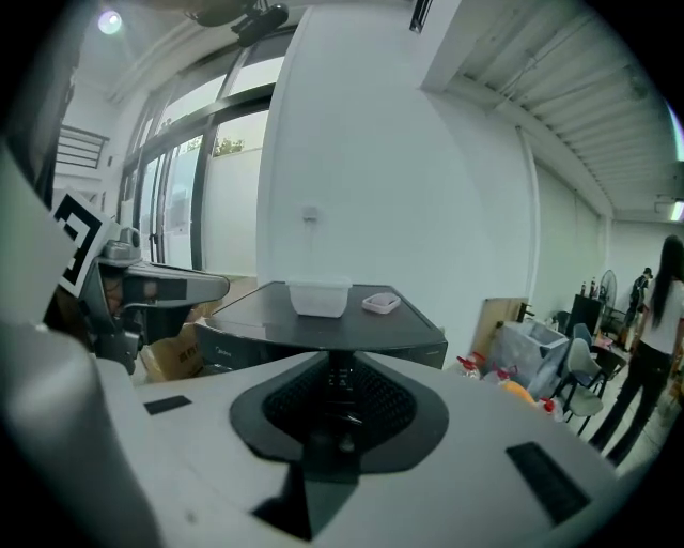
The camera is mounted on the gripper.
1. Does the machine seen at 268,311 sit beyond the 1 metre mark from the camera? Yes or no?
No
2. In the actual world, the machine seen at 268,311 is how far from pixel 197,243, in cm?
About 171.9 centimetres
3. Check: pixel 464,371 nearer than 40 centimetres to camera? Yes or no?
No
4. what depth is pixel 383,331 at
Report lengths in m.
About 0.344 metres
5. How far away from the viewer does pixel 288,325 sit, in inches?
About 14.0 inches
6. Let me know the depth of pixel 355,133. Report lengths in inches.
About 35.5 inches
